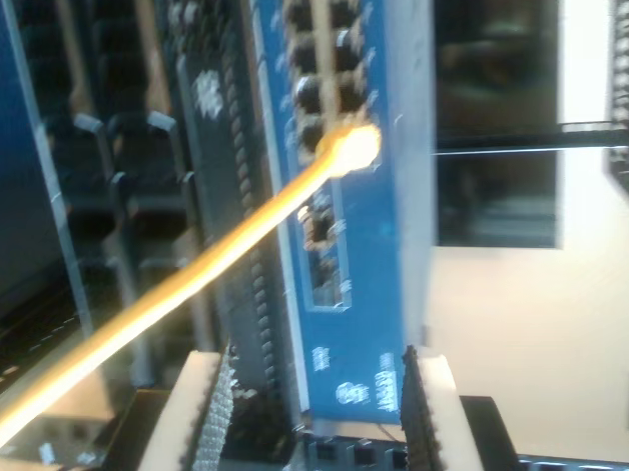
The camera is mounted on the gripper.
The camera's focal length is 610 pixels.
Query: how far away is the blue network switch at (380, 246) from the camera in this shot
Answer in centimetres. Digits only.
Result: 22.7
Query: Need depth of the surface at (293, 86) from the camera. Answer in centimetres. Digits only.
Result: 21.3
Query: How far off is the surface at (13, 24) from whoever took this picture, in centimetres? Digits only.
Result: 21.3
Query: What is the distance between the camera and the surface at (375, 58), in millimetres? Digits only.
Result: 205
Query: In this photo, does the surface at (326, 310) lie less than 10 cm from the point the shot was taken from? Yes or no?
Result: No
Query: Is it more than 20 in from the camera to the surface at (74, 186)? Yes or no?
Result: No
